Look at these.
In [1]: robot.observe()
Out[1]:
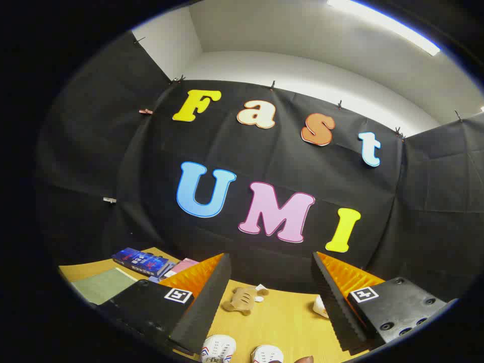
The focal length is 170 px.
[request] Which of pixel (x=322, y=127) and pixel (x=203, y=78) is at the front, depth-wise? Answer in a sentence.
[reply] Between pixel (x=203, y=78) and pixel (x=322, y=127), the nearer to the camera turns out to be pixel (x=322, y=127).
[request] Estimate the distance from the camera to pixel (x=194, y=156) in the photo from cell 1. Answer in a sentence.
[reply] Pixel (x=194, y=156) in the photo from cell 1 lies at roughly 99.1 centimetres from the camera.
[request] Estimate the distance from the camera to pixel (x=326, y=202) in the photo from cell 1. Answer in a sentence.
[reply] Looking through the camera, pixel (x=326, y=202) in the photo from cell 1 is about 77.9 centimetres away.
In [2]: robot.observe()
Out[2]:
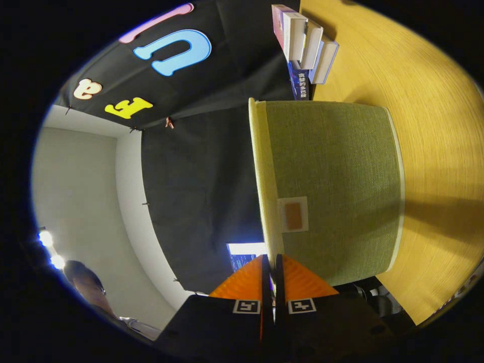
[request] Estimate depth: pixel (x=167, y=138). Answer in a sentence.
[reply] Pixel (x=167, y=138) sits 128.6 centimetres from the camera.
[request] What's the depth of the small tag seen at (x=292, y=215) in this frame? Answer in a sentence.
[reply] The camera sees the small tag seen at (x=292, y=215) at a depth of 15.5 centimetres.
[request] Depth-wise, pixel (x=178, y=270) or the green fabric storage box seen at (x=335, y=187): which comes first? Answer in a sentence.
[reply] Weighing pixel (x=178, y=270) against the green fabric storage box seen at (x=335, y=187) for camera distance, the nearer is the green fabric storage box seen at (x=335, y=187).
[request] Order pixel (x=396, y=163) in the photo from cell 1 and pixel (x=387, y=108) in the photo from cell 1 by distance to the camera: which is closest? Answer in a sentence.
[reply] When pixel (x=396, y=163) in the photo from cell 1 and pixel (x=387, y=108) in the photo from cell 1 are compared by distance to the camera, the closer is pixel (x=396, y=163) in the photo from cell 1.
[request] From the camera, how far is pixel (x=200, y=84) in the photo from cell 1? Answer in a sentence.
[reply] The estimated depth of pixel (x=200, y=84) in the photo from cell 1 from the camera is 116.7 centimetres.
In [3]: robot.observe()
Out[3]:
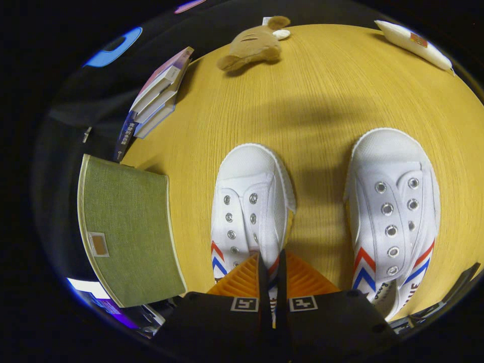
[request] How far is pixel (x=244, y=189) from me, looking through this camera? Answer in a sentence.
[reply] From the viewpoint of this photo, pixel (x=244, y=189) is 15.5 centimetres away.
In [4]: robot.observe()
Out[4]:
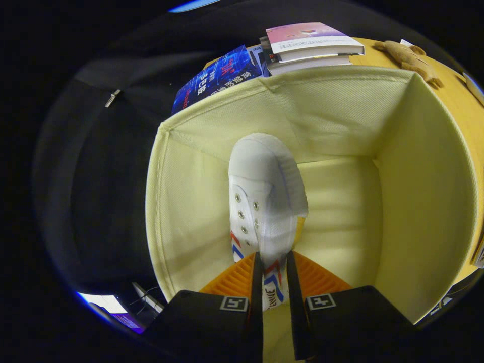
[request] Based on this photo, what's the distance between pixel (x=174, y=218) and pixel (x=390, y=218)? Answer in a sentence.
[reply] The vector from pixel (x=174, y=218) to pixel (x=390, y=218) has a length of 21.9 centimetres.
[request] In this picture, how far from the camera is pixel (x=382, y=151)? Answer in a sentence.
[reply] The estimated depth of pixel (x=382, y=151) from the camera is 13.5 centimetres.
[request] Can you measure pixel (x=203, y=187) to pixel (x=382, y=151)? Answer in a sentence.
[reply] As the crow flies, pixel (x=203, y=187) to pixel (x=382, y=151) is 20.4 centimetres.
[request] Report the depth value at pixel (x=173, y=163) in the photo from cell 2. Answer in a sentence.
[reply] The depth of pixel (x=173, y=163) in the photo from cell 2 is 128.2 centimetres.
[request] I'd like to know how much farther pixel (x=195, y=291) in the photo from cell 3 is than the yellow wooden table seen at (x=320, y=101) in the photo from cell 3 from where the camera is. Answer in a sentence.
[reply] Along the optical axis, pixel (x=195, y=291) in the photo from cell 3 lies beyond the yellow wooden table seen at (x=320, y=101) in the photo from cell 3 by 7.5 centimetres.
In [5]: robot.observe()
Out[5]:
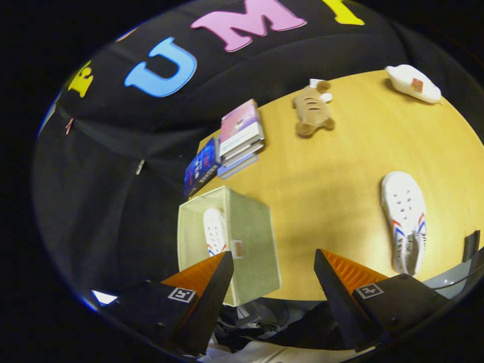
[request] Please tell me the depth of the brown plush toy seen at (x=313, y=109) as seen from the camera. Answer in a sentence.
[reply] The depth of the brown plush toy seen at (x=313, y=109) is 39.9 centimetres.
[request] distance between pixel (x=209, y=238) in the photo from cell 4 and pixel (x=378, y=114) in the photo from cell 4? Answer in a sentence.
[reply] A straight line from pixel (x=209, y=238) in the photo from cell 4 to pixel (x=378, y=114) in the photo from cell 4 would be 19.9 centimetres long.
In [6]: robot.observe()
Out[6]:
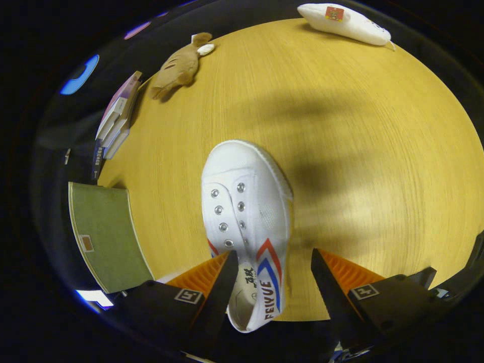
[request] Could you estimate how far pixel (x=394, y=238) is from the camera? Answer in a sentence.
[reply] From the lens, pixel (x=394, y=238) is about 9.6 centimetres away.
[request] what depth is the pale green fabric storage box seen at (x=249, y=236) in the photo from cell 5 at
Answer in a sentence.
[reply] The distance from the camera to the pale green fabric storage box seen at (x=249, y=236) in the photo from cell 5 comes out to 32.0 centimetres.
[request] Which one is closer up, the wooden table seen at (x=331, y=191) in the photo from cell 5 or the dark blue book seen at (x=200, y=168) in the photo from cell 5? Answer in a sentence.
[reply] When the wooden table seen at (x=331, y=191) in the photo from cell 5 and the dark blue book seen at (x=200, y=168) in the photo from cell 5 are compared by distance to the camera, the closer is the wooden table.
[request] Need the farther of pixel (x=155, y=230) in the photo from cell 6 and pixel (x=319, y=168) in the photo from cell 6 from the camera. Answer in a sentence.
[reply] Between pixel (x=155, y=230) in the photo from cell 6 and pixel (x=319, y=168) in the photo from cell 6, the greater distance from the camera belongs to pixel (x=155, y=230) in the photo from cell 6.
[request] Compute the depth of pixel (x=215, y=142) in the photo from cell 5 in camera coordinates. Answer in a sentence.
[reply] The camera sees pixel (x=215, y=142) in the photo from cell 5 at a depth of 67.1 centimetres.
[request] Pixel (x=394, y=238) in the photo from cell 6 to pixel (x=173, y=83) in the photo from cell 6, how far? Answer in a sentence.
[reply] A straight line from pixel (x=394, y=238) in the photo from cell 6 to pixel (x=173, y=83) in the photo from cell 6 would be 45.5 centimetres long.
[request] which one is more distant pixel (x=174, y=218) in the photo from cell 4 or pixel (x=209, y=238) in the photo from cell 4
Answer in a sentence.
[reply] Of the two, pixel (x=174, y=218) in the photo from cell 4 and pixel (x=209, y=238) in the photo from cell 4, the farther is pixel (x=209, y=238) in the photo from cell 4.
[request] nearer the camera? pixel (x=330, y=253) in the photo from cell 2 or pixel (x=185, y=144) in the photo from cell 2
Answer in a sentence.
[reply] Pixel (x=330, y=253) in the photo from cell 2 and pixel (x=185, y=144) in the photo from cell 2 differ in depth, and the closer of them is pixel (x=330, y=253) in the photo from cell 2.
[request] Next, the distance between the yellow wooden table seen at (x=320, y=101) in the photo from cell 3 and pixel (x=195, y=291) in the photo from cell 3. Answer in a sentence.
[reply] The estimated distance from pixel (x=195, y=291) in the photo from cell 3 to the yellow wooden table seen at (x=320, y=101) in the photo from cell 3 is 39.5 centimetres.
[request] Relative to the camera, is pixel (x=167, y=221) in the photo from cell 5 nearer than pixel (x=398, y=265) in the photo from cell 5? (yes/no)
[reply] No.
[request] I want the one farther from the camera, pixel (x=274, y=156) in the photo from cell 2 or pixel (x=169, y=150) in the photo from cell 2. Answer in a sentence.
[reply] Depth comparison of pixel (x=274, y=156) in the photo from cell 2 and pixel (x=169, y=150) in the photo from cell 2: the farther is pixel (x=169, y=150) in the photo from cell 2.
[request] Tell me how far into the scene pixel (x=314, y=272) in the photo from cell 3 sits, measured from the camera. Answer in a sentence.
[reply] Pixel (x=314, y=272) in the photo from cell 3 has a depth from the camera of 9.2 centimetres.
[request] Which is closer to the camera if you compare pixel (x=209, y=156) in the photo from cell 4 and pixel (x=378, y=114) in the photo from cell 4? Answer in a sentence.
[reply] Of pixel (x=209, y=156) in the photo from cell 4 and pixel (x=378, y=114) in the photo from cell 4, the one in front from the camera's view is pixel (x=378, y=114) in the photo from cell 4.
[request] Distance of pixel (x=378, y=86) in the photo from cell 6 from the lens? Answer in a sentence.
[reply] Pixel (x=378, y=86) in the photo from cell 6 sits 11.2 centimetres from the camera.
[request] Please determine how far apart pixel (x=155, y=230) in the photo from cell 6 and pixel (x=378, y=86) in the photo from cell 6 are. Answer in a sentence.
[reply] The distance of pixel (x=155, y=230) in the photo from cell 6 from pixel (x=378, y=86) in the photo from cell 6 is about 43.4 centimetres.
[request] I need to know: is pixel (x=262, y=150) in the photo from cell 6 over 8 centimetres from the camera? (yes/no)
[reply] Yes.
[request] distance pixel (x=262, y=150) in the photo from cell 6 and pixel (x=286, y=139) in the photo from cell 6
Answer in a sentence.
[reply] The straight-line distance between pixel (x=262, y=150) in the photo from cell 6 and pixel (x=286, y=139) in the photo from cell 6 is 3.0 centimetres.
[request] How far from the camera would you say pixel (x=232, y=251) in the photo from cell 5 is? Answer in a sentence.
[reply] Pixel (x=232, y=251) in the photo from cell 5 is at a depth of 26.6 centimetres.
